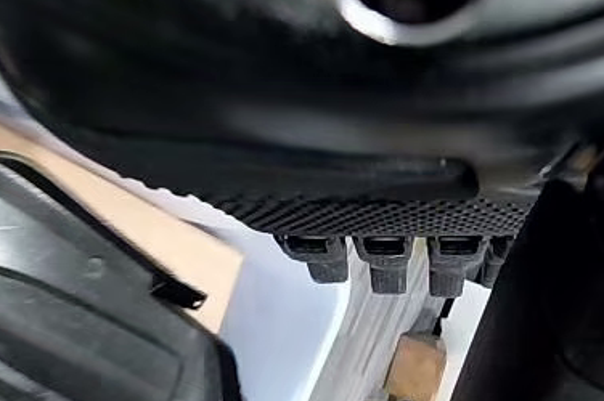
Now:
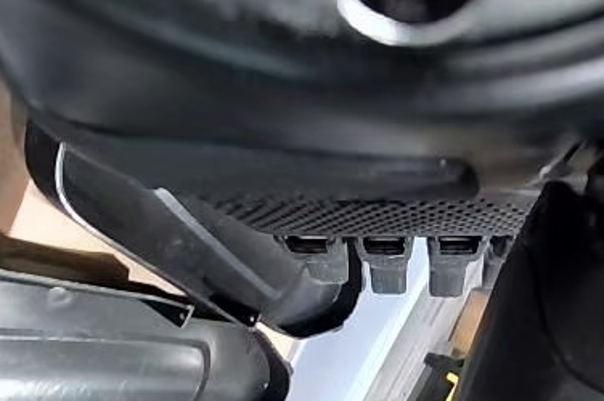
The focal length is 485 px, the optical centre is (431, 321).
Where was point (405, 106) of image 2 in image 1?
on the gripper
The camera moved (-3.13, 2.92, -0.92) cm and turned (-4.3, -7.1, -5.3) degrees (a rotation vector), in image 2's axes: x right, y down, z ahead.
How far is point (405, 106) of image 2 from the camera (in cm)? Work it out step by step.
Same point in image 1: it moves with the camera, so can't triangulate
Depth ≈ 4.9 cm
